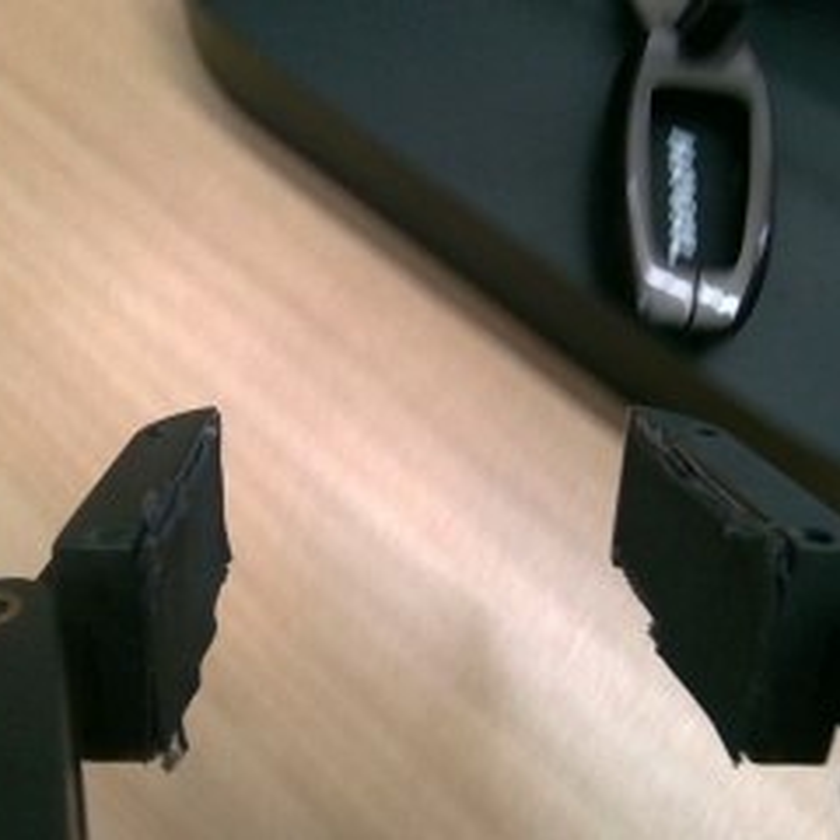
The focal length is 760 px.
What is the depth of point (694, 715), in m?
0.154
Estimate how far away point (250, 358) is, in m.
0.186
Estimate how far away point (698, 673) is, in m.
0.081
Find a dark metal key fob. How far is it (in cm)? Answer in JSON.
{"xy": [698, 145], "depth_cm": 18.8}
